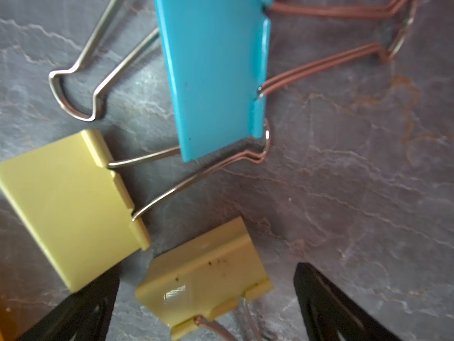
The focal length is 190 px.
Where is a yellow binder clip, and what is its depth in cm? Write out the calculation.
Location: (210, 275)
Endpoints: (162, 321), (265, 271)
Size in the image = √((265 − 162)² + (321 − 271)²) = 114 px
True size ≈ 5.0 cm
Distance = focal length × true size ÷ size in the image = 190 × 5.0 ÷ 114 = 8.3 cm
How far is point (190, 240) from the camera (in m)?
0.099
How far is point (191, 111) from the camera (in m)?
0.062
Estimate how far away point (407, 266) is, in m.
0.110
